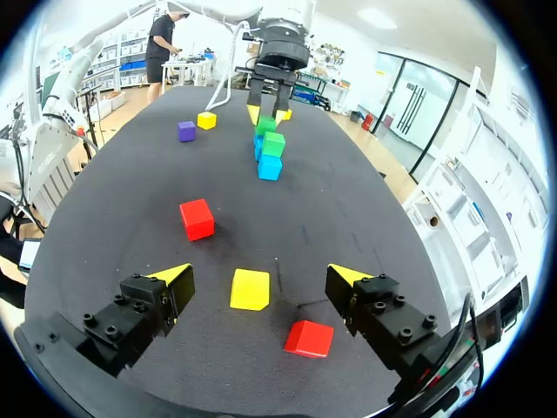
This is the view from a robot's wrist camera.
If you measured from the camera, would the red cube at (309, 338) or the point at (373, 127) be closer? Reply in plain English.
The red cube at (309, 338) is the nearer one.
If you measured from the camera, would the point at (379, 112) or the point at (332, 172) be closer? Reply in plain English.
The point at (332, 172) is the nearer one.
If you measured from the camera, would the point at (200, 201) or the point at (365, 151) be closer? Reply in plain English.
The point at (200, 201) is the nearer one.
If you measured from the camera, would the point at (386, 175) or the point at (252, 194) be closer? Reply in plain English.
The point at (252, 194) is the nearer one.
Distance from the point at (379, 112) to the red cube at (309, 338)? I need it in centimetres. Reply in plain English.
approx 483 cm
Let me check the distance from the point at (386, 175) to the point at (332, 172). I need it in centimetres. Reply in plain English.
approx 258 cm
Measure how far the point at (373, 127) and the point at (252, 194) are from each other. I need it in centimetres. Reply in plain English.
Around 472 cm, point to point.
